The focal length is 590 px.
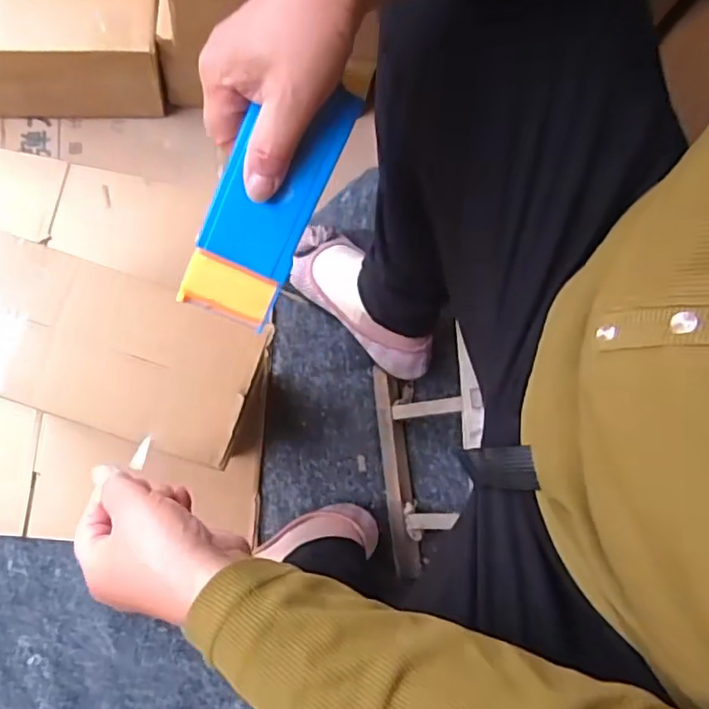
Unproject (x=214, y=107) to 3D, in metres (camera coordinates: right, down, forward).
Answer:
(-0.083, -0.142, 0.326)

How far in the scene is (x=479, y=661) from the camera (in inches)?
11.25

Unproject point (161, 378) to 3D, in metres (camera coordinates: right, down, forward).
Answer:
(-0.156, 0.018, 0.447)

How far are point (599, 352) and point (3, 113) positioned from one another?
791 mm

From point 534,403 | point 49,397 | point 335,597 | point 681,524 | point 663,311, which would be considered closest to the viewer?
point 681,524

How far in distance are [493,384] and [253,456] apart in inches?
13.46

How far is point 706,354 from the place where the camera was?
234mm

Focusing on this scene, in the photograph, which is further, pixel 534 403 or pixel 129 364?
pixel 129 364

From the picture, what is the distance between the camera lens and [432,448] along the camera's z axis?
0.754m

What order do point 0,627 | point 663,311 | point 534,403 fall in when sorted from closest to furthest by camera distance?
point 663,311
point 534,403
point 0,627

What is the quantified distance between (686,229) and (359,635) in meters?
0.228

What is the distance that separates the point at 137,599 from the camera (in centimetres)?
30.9

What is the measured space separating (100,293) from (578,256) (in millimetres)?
362

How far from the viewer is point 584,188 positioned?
0.437 metres

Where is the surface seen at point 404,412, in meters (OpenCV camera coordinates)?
(0.051, 0.069, 0.714)

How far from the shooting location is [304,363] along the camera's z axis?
736 millimetres

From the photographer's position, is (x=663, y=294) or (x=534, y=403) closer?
(x=663, y=294)

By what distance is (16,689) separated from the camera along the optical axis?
61.8cm

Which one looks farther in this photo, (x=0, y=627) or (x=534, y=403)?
(x=0, y=627)

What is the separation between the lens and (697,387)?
232mm

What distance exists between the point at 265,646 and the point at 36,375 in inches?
11.22

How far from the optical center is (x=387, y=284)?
61.0 centimetres

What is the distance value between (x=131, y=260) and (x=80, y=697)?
512 millimetres
